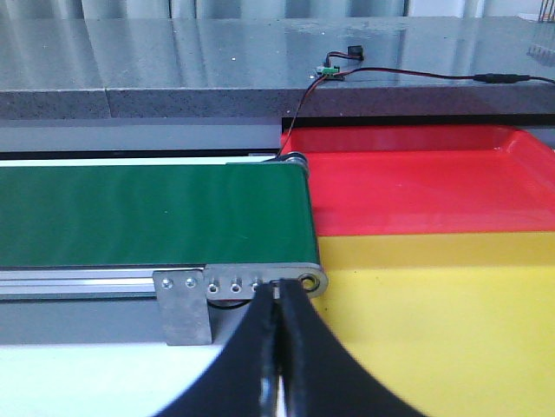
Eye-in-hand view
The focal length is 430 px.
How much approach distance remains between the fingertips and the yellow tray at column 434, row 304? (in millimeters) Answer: roughly 193 mm
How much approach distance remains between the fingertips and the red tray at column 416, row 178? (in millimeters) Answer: roughly 404 mm
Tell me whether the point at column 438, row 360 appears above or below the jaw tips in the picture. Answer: below
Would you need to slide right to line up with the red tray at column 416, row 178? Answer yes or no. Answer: yes
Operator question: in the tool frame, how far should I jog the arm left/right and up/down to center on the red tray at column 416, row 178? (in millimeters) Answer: right by 168 mm, down by 90 mm
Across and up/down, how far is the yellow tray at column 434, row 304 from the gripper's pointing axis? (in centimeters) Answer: right by 12.2 cm, down by 12.8 cm
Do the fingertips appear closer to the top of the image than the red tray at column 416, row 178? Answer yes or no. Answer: no
